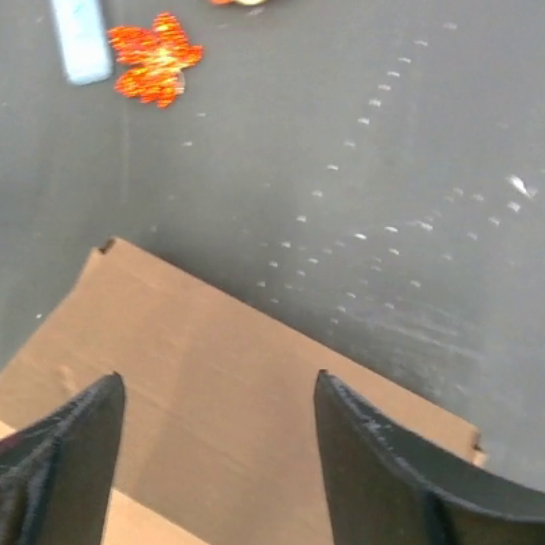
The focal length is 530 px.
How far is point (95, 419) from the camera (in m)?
0.119
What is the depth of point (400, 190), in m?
0.267
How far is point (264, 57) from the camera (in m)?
0.273
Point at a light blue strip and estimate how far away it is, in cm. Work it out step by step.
Location: (80, 27)
Edges: (59, 36), (104, 27)
Span in pixels = √((104 - 59)² + (36 - 27)²) = 46 px
True span ≈ 2.4 cm
Distance from the camera = focal length × true span / span in pixels = 530 × 2.4 / 46 = 27.7 cm
